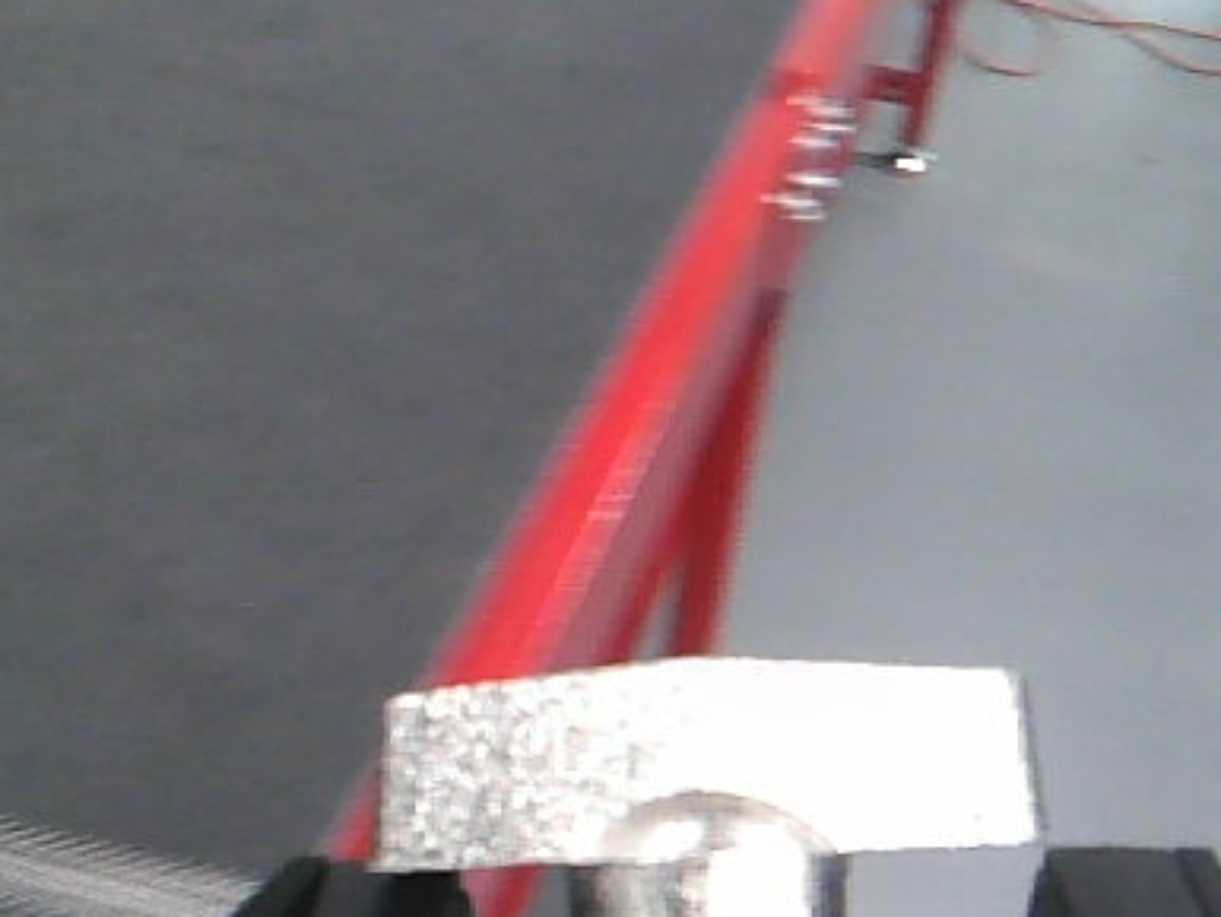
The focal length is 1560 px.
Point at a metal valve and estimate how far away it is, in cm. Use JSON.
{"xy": [711, 769], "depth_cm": 11.1}
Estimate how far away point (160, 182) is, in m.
0.758
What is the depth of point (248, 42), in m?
0.871
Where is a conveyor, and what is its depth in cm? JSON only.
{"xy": [223, 226], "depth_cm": 73.4}
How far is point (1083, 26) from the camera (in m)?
2.658
